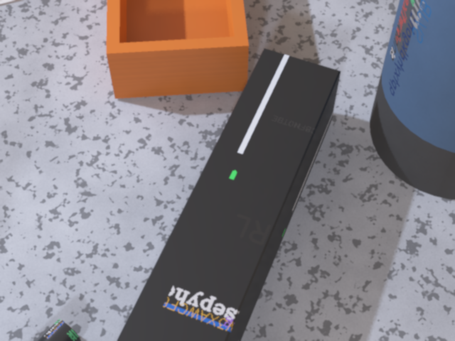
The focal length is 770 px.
In terms of distance to the camera, which is greater: pixel x=121, y=10 or pixel x=201, y=253? pixel x=121, y=10
Which object, pixel x=279, y=256 or pixel x=272, y=3, has more distance to the camera? pixel x=272, y=3
Say the depth of pixel x=448, y=243. Use m. Digits only. 0.385
what depth is pixel x=285, y=233 at
Use m. Digits only. 0.388
How far into the scene is pixel x=424, y=72, counting from the camera (m)? Digits only. 0.341
If I drew a straight line from pixel x=285, y=233 to pixel x=201, y=253, how long would it be (m)? Digits only. 0.068
